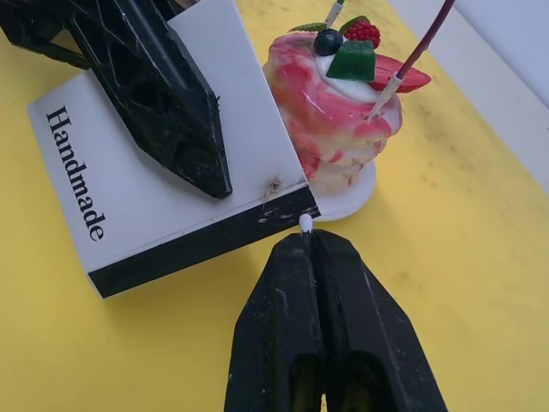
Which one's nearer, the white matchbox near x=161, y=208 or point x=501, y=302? the white matchbox near x=161, y=208
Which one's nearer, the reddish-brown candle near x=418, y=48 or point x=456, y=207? the reddish-brown candle near x=418, y=48
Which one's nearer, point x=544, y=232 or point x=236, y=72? point x=236, y=72
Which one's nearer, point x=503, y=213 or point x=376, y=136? point x=376, y=136
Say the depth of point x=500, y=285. 25.9cm
